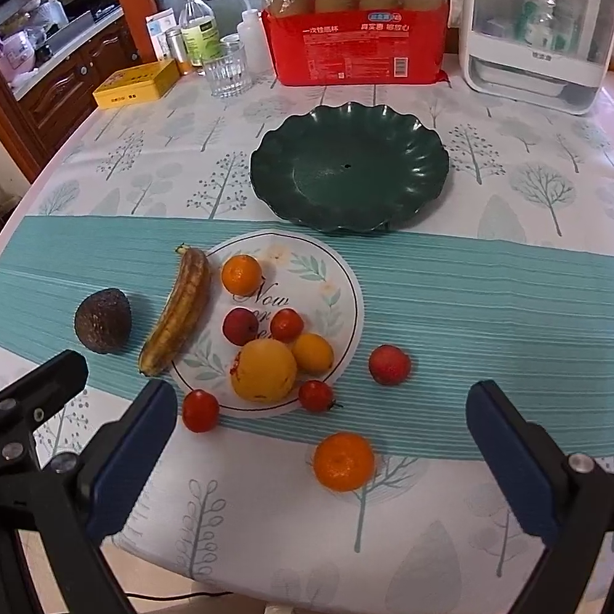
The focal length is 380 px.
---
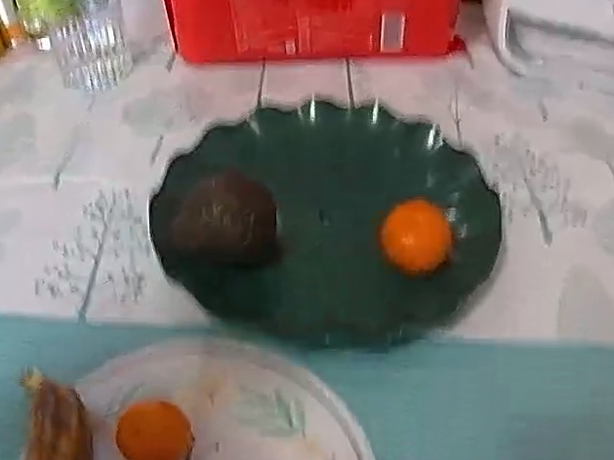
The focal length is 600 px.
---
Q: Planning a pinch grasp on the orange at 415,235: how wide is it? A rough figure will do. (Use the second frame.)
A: around 5 centimeters
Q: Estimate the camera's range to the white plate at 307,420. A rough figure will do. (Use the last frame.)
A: around 33 centimeters
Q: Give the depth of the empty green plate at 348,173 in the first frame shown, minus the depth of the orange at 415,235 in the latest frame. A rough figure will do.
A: 9 centimeters
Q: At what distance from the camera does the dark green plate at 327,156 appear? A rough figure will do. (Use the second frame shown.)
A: around 45 centimeters
